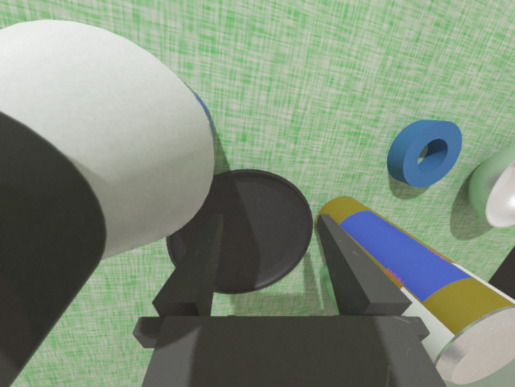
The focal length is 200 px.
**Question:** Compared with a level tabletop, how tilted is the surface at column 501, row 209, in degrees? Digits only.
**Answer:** 54

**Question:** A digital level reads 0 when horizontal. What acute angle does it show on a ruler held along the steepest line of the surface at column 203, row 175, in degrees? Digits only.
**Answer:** 62

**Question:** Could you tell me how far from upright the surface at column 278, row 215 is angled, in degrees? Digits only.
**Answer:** 90

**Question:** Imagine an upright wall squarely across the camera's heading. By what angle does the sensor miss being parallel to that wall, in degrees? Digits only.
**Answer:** 64

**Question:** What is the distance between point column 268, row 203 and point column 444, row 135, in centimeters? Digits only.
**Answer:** 17.0

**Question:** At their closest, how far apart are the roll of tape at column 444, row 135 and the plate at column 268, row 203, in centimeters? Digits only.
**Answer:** 9.1

